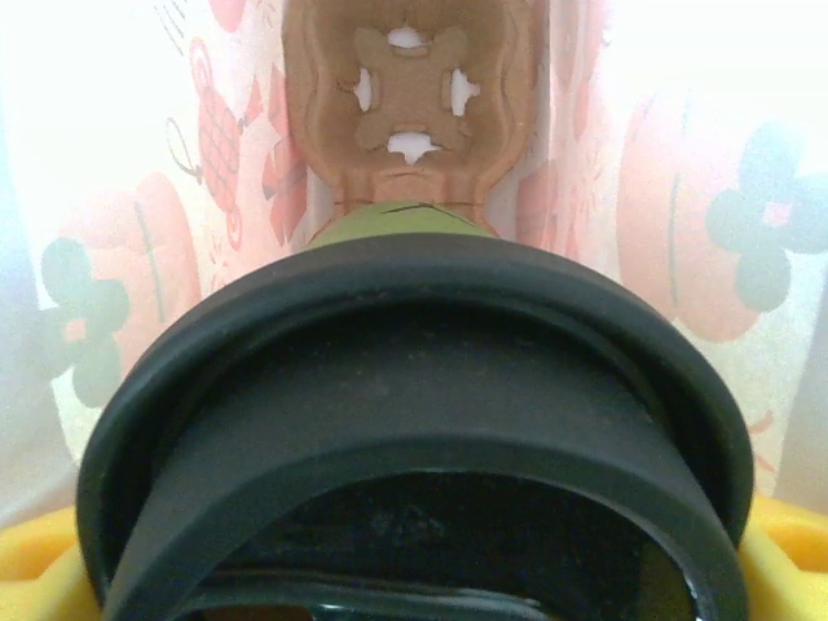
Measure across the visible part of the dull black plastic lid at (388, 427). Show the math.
Actual size ≈ 7.8 cm
Opposite edges: (96, 427), (744, 427)
Apparent size = 744 - 96 = 648 px
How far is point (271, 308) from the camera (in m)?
0.055
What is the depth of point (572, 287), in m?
0.055
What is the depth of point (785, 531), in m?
0.068
